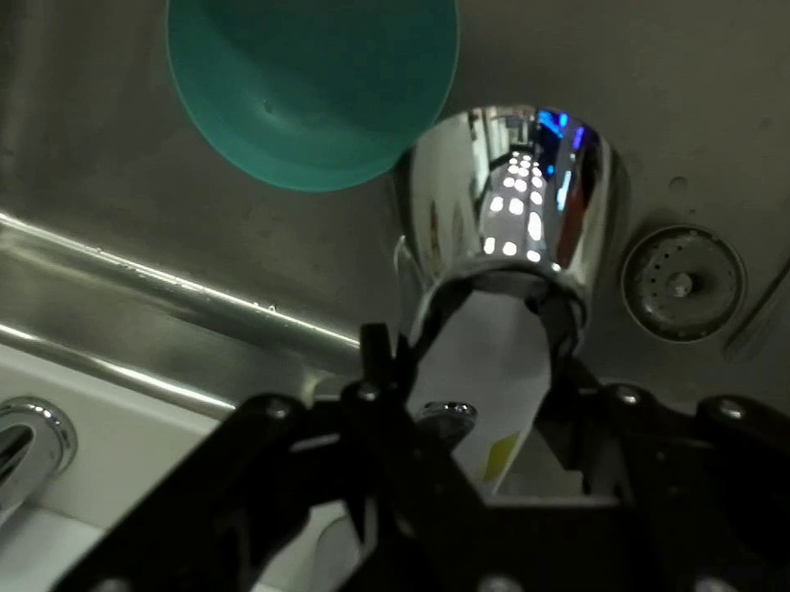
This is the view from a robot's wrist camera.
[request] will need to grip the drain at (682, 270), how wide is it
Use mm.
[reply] 77 millimeters.
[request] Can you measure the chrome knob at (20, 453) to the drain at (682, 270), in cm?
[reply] 43.2 centimeters.
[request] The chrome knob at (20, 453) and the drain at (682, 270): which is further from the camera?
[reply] The drain.
